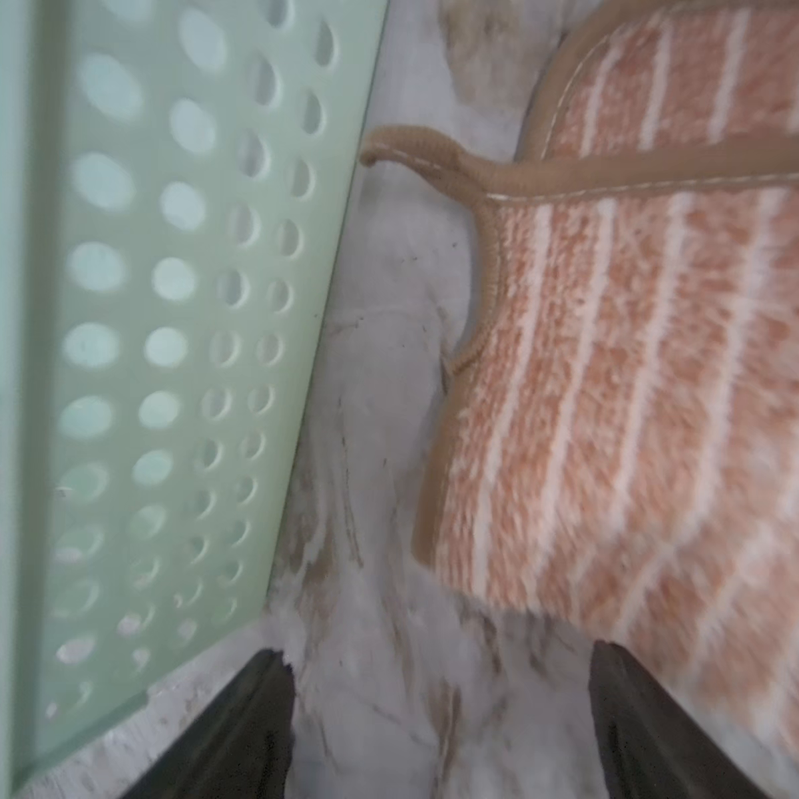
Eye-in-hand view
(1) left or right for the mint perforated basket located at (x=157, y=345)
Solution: left
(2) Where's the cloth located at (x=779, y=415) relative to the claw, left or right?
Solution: right
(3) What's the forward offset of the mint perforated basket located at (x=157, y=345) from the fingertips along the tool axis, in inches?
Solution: 1.1 inches
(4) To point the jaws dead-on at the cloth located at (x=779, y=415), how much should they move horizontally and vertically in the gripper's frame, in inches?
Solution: right by 2.6 inches, up by 1.8 inches
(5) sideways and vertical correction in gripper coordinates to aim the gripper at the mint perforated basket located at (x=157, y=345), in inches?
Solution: left by 2.4 inches, up by 2.2 inches
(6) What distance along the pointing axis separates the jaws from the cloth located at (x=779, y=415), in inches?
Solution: 0.6 inches
